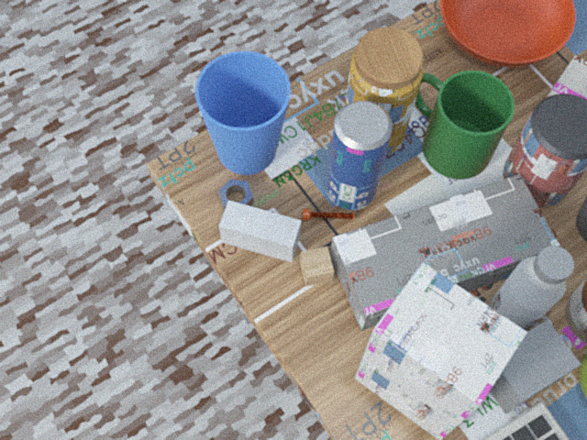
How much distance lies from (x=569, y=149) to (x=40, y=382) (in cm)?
110.5

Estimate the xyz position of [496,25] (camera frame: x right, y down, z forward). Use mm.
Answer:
(240, -230, 924)

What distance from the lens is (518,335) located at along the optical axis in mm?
603

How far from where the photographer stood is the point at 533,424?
71.6cm

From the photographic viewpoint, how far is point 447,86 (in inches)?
31.19

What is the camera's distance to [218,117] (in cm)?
82.4

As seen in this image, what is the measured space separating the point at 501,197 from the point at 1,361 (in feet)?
3.545

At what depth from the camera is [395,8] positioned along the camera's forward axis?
1.860 meters

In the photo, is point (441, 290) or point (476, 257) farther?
point (476, 257)

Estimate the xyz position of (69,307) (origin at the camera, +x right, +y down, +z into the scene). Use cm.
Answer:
(-44.0, 17.2, 153.4)

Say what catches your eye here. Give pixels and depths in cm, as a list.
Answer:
- cup (242,104): 83.2 cm
- mug (470,112): 85.0 cm

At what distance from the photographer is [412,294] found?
2.019 feet

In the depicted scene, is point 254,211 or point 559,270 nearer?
point 559,270

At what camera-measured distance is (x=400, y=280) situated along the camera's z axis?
73.9cm

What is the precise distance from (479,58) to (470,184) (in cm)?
14.5

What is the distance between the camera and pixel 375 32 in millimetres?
745

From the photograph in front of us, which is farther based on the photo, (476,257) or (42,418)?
(42,418)

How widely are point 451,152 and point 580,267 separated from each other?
17.7cm
